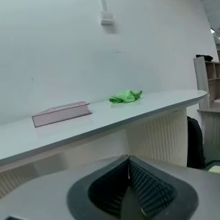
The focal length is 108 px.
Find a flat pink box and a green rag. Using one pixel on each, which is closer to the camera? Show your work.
Flat pink box: pixel (61, 114), depth ≈ 25.9 cm
Green rag: pixel (126, 95), depth ≈ 40.8 cm
Compare the depths: 25.9 < 40.8
Answer: flat pink box
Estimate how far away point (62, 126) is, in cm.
21.5
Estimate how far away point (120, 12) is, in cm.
67.7
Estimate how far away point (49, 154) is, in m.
0.136
